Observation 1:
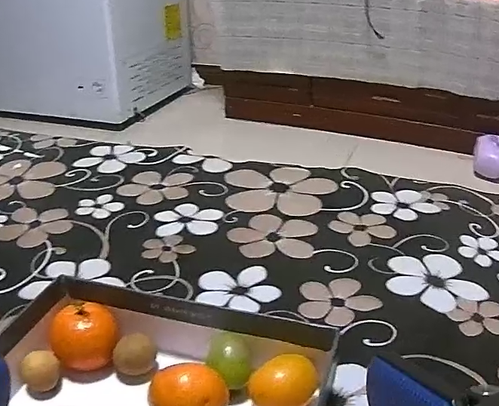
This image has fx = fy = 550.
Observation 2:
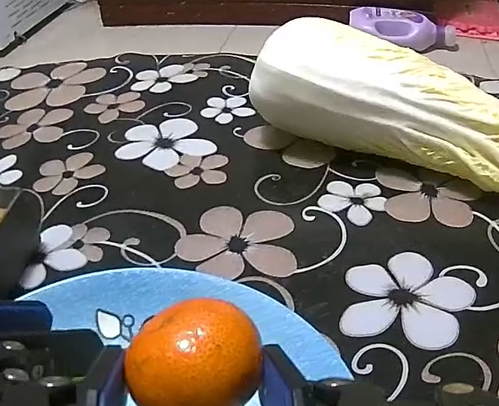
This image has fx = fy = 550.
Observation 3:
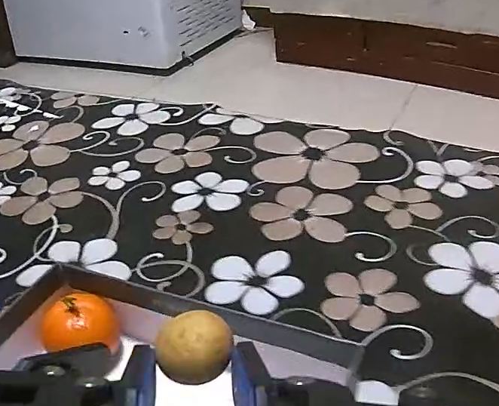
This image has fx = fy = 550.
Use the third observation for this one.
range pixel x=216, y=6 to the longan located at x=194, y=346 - 210.6 cm
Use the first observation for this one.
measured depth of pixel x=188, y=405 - 25.5 cm
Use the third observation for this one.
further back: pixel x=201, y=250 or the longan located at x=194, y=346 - pixel x=201, y=250
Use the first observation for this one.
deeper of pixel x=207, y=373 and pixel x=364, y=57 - pixel x=364, y=57
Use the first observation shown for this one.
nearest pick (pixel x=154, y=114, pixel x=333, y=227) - pixel x=333, y=227
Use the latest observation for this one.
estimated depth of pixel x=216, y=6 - 207.8 cm
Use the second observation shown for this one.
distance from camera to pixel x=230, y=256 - 32.9 cm
